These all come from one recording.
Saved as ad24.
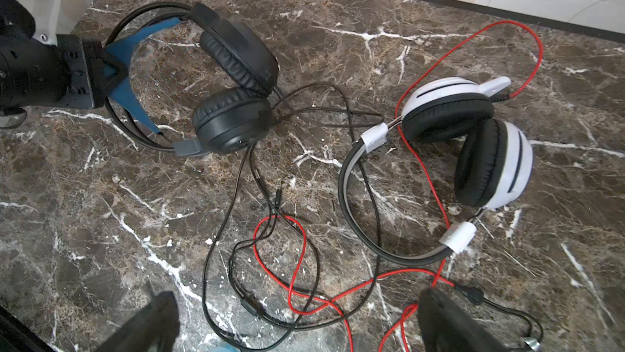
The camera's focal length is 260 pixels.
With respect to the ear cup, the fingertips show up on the left side of the frame.
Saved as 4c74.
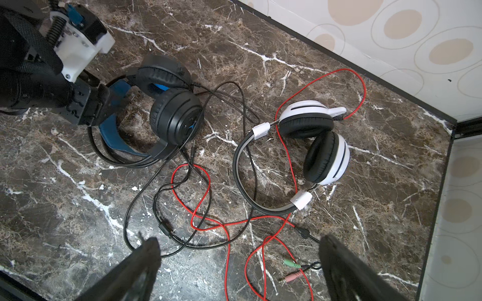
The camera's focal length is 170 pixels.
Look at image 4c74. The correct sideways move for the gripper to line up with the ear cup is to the right.
